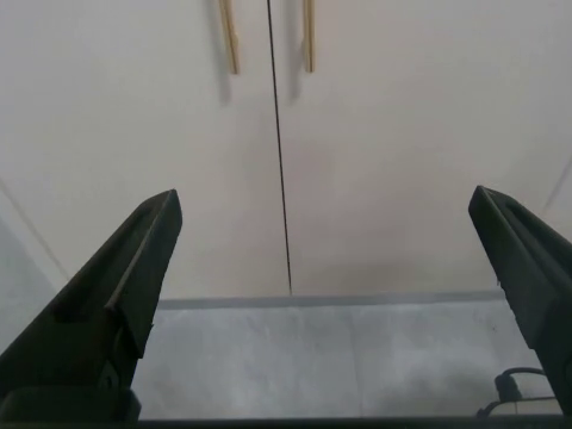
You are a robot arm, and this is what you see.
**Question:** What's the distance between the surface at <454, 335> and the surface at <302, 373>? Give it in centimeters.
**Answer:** Around 34.8 centimeters.

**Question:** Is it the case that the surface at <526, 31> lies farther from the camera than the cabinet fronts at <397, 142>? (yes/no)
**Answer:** no

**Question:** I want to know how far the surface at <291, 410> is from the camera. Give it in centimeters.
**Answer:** It's about 75.3 centimeters away.

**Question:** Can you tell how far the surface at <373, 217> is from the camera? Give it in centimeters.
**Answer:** Roughly 63.7 centimeters from the viewpoint.

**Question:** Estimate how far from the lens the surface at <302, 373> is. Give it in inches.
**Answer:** The surface at <302, 373> sits about 31.6 inches away.

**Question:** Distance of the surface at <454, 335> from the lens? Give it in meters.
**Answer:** That's 0.836 meters.

